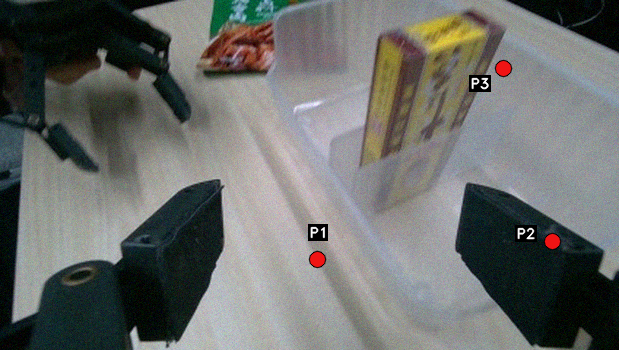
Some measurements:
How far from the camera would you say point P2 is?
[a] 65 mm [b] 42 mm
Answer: [a] 65 mm
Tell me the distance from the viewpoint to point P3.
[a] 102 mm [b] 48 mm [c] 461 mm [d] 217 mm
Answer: [d] 217 mm
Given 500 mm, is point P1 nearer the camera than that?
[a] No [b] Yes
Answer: [b] Yes
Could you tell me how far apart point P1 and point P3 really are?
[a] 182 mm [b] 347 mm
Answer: [a] 182 mm
